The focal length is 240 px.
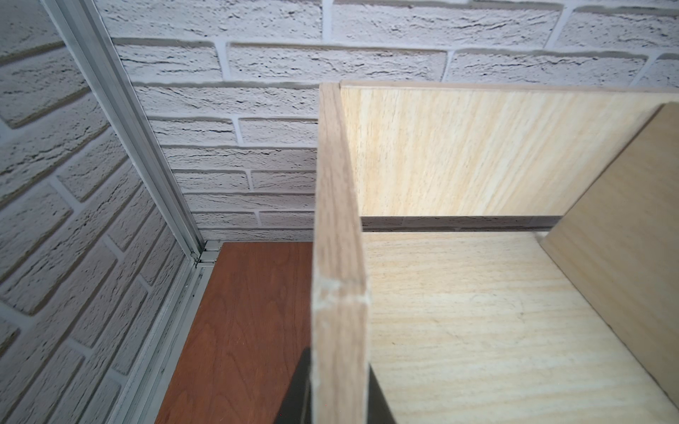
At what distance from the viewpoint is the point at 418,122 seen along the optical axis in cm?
13.8

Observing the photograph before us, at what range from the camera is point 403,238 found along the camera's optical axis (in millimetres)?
207

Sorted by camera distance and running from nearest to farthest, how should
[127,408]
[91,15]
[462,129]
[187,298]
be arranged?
[462,129] → [91,15] → [127,408] → [187,298]

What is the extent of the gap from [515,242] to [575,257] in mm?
38

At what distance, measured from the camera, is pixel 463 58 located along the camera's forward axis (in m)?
0.331

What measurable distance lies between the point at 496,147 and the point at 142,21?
0.415 meters

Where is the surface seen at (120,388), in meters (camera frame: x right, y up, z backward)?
(-0.325, -0.261, -0.357)

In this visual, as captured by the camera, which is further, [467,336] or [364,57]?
[364,57]

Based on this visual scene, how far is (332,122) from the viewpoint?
9.5 centimetres

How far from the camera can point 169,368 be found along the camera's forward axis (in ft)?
1.239

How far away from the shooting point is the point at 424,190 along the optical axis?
0.550 feet

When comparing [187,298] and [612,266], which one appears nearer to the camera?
[612,266]

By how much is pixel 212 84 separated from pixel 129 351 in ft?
1.349

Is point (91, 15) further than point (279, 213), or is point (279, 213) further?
point (279, 213)

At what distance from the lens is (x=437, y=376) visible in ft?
0.456

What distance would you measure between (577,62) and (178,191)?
694 mm

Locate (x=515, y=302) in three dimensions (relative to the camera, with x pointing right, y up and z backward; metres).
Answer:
(0.130, -0.066, -0.170)

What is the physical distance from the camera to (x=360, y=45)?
316 millimetres

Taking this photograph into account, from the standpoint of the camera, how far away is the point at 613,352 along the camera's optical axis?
14.8cm

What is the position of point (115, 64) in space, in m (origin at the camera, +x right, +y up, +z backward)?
(-0.294, 0.176, -0.315)

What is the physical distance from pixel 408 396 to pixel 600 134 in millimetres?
191

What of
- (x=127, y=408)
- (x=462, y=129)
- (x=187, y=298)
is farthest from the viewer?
(x=187, y=298)

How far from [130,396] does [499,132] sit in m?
0.558
